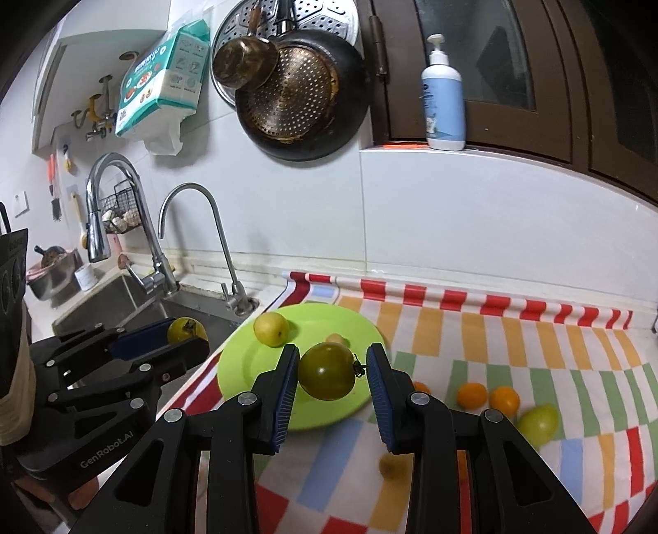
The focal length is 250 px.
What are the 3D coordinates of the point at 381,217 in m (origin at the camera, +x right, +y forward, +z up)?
(0.075, 0.380, 0.101)

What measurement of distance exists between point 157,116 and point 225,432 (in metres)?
0.512

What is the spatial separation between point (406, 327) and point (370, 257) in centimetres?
13.3

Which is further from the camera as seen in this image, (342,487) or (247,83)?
(247,83)

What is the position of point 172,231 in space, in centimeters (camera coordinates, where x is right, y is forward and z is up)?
(-45.2, 60.0, 14.4)

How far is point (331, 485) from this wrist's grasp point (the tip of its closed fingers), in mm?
160

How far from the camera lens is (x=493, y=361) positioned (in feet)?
0.922

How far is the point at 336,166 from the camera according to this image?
36.3 cm

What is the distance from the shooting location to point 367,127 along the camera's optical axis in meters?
0.345

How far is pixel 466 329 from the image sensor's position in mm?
343

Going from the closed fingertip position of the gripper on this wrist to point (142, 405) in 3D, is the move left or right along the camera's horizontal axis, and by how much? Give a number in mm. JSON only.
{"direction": "left", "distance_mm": 78}

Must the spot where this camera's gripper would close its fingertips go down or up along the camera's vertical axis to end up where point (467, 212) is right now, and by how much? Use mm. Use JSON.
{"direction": "up", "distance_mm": 139}

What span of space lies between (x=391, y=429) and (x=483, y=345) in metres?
0.311

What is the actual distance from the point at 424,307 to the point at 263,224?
1.093 feet

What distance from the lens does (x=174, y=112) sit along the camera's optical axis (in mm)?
313

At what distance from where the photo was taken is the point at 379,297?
42.9 cm

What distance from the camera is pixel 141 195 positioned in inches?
17.24

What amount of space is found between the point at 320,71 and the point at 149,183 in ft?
1.918

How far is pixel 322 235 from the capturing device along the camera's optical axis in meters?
0.436

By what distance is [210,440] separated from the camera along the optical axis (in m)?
0.063

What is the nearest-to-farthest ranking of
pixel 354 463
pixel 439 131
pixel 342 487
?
pixel 342 487 < pixel 354 463 < pixel 439 131

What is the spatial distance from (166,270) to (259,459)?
526 mm

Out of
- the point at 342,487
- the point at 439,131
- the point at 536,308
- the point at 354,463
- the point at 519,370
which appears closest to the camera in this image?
the point at 342,487

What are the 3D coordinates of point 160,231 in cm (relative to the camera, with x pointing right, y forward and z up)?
(-22.5, 27.2, 6.8)

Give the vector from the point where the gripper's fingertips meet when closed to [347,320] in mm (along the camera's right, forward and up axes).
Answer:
(20, 241, -19)

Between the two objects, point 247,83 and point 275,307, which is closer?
point 247,83

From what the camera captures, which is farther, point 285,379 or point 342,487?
point 342,487
